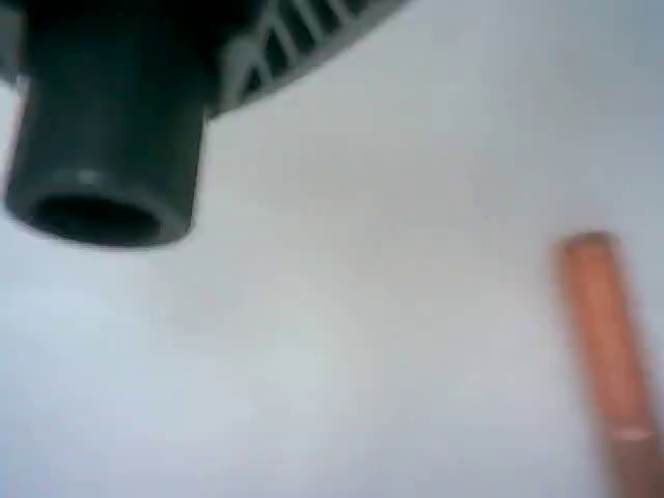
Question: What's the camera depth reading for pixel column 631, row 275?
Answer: about 18.4 centimeters

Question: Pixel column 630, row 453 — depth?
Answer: about 16.8 centimeters

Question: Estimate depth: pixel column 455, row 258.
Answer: about 18.2 centimeters

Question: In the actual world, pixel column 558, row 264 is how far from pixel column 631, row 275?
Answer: about 2.9 centimeters

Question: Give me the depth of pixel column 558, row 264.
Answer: about 18.3 centimeters

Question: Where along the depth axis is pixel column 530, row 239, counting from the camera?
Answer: about 18.4 centimeters

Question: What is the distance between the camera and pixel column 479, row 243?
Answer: about 18.3 centimeters

